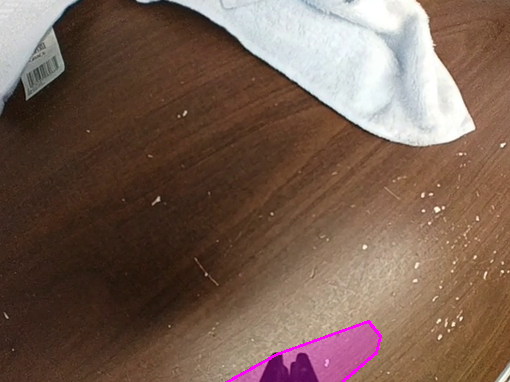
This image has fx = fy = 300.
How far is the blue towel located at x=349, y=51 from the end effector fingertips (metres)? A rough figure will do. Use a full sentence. From the end effector fingertips to the blue towel located at x=349, y=51 it is 0.17 m.
